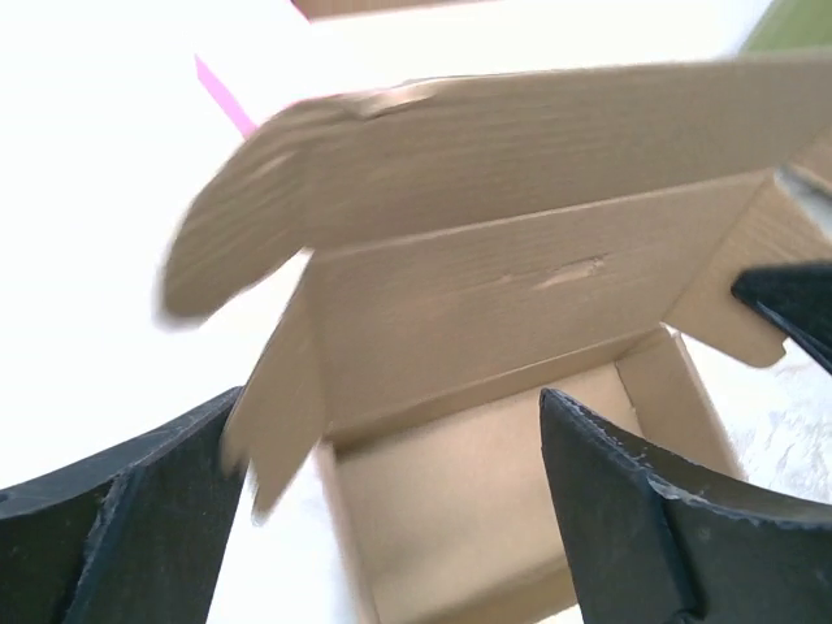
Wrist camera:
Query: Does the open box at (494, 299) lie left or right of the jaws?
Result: right
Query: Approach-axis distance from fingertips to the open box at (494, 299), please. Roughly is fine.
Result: 0.04 m
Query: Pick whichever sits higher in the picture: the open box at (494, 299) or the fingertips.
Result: the open box at (494, 299)
